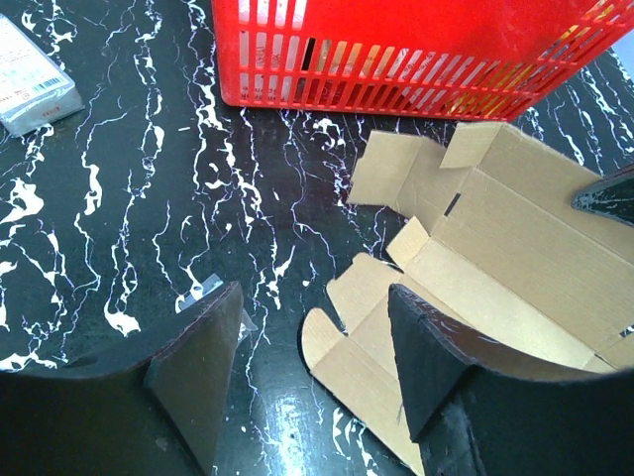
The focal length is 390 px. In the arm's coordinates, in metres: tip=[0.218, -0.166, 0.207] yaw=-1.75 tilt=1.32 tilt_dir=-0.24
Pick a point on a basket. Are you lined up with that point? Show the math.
Basket: pixel (470, 59)
Where the gripper would land if it went straight down: (256, 364)
Gap right in the image ≈ 0.180 m
Gap up in the image ≈ 0.289 m
Image right, in the arm's axes = (cos(yaw), sin(yaw)) = (cos(-1.75), sin(-1.75)) = (-0.178, -0.984)
Image up, in the arm's axes = (-sin(yaw), cos(yaw)) = (0.984, -0.178)
Move = gap right × image right + gap up × image up = 0.180 × (-0.178, -0.984) + 0.289 × (0.984, -0.178) = (0.252, -0.229) m
Target = tip + move = (0.218, -0.166) + (0.252, -0.229) = (0.470, -0.395) m
Length of the move = √(0.252² + (-0.229)²) = 0.341 m
Lined up (within 0.02 m)? 0.341 ≥ 0.02, so no
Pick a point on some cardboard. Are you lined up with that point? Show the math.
Cardboard: pixel (493, 247)
Where the gripper would land if it went straight down: (256, 364)
Gap right in the image ≈ 0.205 m
Gap up in the image ≈ 0.104 m
Image right, in the arm's axes = (cos(yaw), sin(yaw)) = (cos(-1.75), sin(-1.75)) = (-0.178, -0.984)
Image up, in the arm's axes = (-sin(yaw), cos(yaw)) = (0.984, -0.178)
Move = gap right × image right + gap up × image up = 0.205 × (-0.178, -0.984) + 0.104 × (0.984, -0.178) = (0.066, -0.220) m
Target = tip + move = (0.218, -0.166) + (0.066, -0.220) = (0.284, -0.386) m
Length of the move = √(0.066² + (-0.220)²) = 0.230 m
Lined up (within 0.02 m)? 0.230 ≥ 0.02, so no
